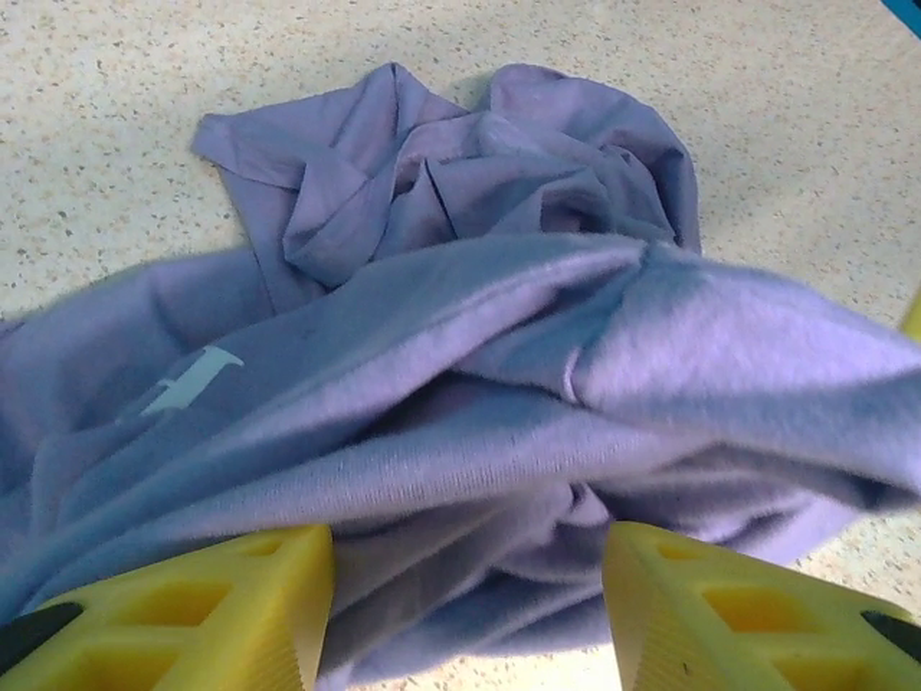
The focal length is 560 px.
The TCP reaches the cloth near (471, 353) after a tool-frame translation of 0.0 inches right, 1.0 inches up and 0.8 inches forward.
